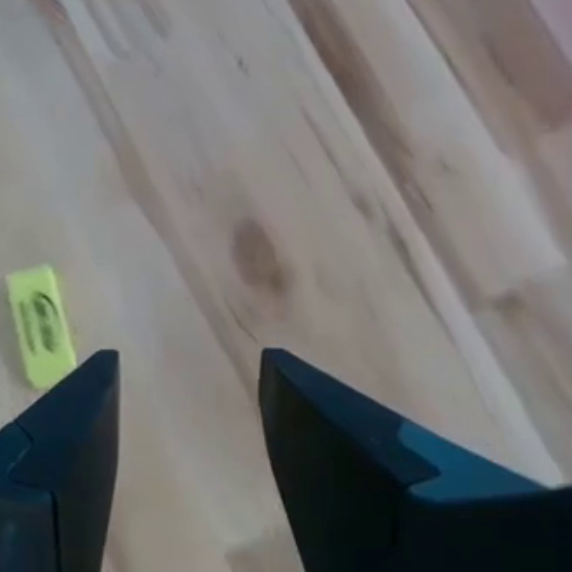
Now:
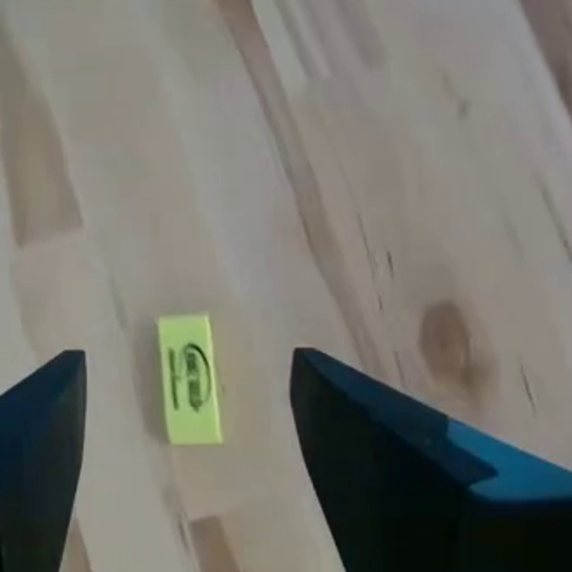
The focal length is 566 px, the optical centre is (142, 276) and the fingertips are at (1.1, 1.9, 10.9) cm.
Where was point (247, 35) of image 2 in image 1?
[57, 20]
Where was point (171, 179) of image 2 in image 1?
[4, 151]
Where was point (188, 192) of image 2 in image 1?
[21, 160]
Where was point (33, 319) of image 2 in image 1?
out of view
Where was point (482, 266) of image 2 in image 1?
[273, 188]
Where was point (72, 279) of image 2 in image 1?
out of view
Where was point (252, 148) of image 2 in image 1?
[72, 115]
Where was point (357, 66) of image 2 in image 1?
[153, 38]
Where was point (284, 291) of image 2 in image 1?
[115, 234]
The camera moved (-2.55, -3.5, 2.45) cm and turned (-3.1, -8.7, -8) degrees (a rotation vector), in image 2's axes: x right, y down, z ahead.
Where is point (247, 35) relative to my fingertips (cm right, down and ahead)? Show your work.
Same point in image 1: (57, 20)
Lens distortion: small
Corrected for the turn = (57, 20) rotated by (3.1, 8.7, 8) degrees = (181, -20)
Shift in x = 181 - 247 = -66 px
Pixels from centre = 181 - 142 = 39 px
Depth = (focal length * move right - pixels from centre * move ahead) / shift = (566 * (-2.55) - 39 * 2.45) / (-66) = (-1443.3 - 95.55) / (-66) = -1538.85 / (-66) = 23.3 cm
Right of the camera = (x - centre x) * depth / focal length = (247 - 142) * 23.3 / 566 = 4.3 cm
Down from the camera = (y - centre y) * depth / focal length = (35 - 276) * 23.3 / 566 = -9.9 cm
Offset = (right, down, depth) - fingertips = (4.3, -9.9, 23.3) - (1.1, 1.9, 10.9) = (3.2, -11.8, 12.4) cm
Would the fingertips close on that exact spot? no
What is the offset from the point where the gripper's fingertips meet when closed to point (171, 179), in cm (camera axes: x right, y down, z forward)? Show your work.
Same point in image 1: (4, 151)
Lens distortion: small
Corrected for the turn = (4, 151) rotated by (3.1, 8.7, 8) degrees = (111, 110)
Shift in y = 110 - 179 = -69 px
Pixels from centre = 110 - 276 = -166 px
Depth = (focal length * move down - pixels from centre * move ahead) / shift = (566 * (-3.5) - (-166) * 2.45) / (-69) = (-1981 - (-406.7)) / (-69) = -1574.3 / (-69) = 22.8 cm
Right of the camera = (x - centre x) * depth / focal length = (171 - 142) * 22.8 / 566 = 1.2 cm
Down from the camera = (y - centre y) * depth / focal length = (179 - 276) * 22.8 / 566 = -3.9 cm
Offset = (right, down, depth) - fingertips = (1.2, -3.9, 22.8) - (1.1, 1.9, 10.9) = (0.1, -5.8, 11.9) cm
Would the fingertips close on that exact spot? no
